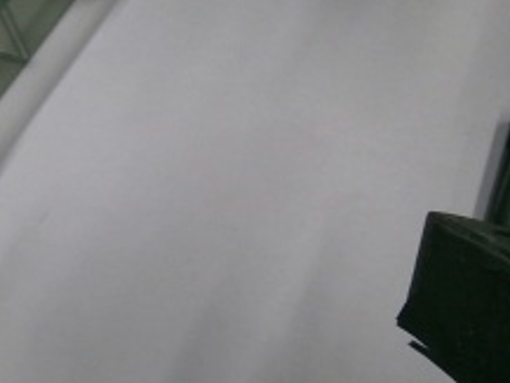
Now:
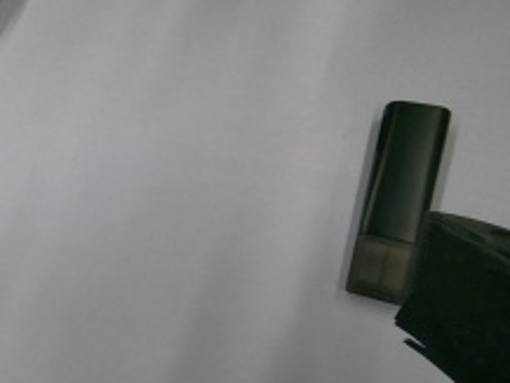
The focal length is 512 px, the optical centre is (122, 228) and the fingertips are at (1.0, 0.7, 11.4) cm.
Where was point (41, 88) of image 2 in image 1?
[150, 61]
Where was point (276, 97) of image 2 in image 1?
[398, 91]
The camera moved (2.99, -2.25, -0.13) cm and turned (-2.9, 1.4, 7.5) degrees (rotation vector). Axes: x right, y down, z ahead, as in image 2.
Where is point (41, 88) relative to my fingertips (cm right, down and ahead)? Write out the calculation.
Same point in image 1: (150, 61)
Lens distortion: small
Corrected for the turn = (150, 61) rotated by (2.9, -1.4, -7.5) degrees = (114, 31)
Disparity in x = 114 − 41 = 73 px
Pixels from centre = 114 − 122 = -8 px
Depth = (focal length × move right − pixels from centre × move ahead) ÷ disparity = (512 × 2.99 − (-8) × (-0.13)) ÷ 73 = (1530.88 − 1.04) ÷ 73 = 1529.84 ÷ 73 = 21.0 cm
Right of the camera = (x − centre x) × depth ÷ focal length = (41 − 122) × 21.0 ÷ 512 = -3.3 cm
Down from the camera = (y − centre y) × depth ÷ focal length = (88 − 228) × 21.0 ÷ 512 = -5.7 cm
Offset = (right, down, depth) − fingertips = (-3.3, -5.7, 21.0) − (1.0, 0.7, 11.4) = (-4.3, -6.4, 9.6) cm
Between the fingers? no
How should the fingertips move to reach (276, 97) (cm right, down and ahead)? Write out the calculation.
Same point in image 1: (398, 91)
Lens distortion: small
Corrected for the turn = (398, 91) rotated by (2.9, -1.4, -7.5) degrees = (365, 30)
Disparity in x = 365 − 276 = 89 px
Pixels from centre = 365 − 122 = 243 px
Depth = (focal length × move right − pixels from centre × move ahead) ÷ disparity = (512 × 2.99 − 243 × (-0.13)) ÷ 89 = (1530.88 − (-31.59)) ÷ 89 = 1562.47 ÷ 89 = 17.6 cm
Right of the camera = (x − centre x) × depth ÷ focal length = (276 − 122) × 17.6 ÷ 512 = 5.3 cm
Down from the camera = (y − centre y) × depth ÷ focal length = (97 − 228) × 17.6 ÷ 512 = -4.5 cm
Offset = (right, down, depth) − fingertips = (5.3, -4.5, 17.6) − (1.0, 0.7, 11.4) = (4.3, -5.2, 6.2) cm
Between the fingers? no
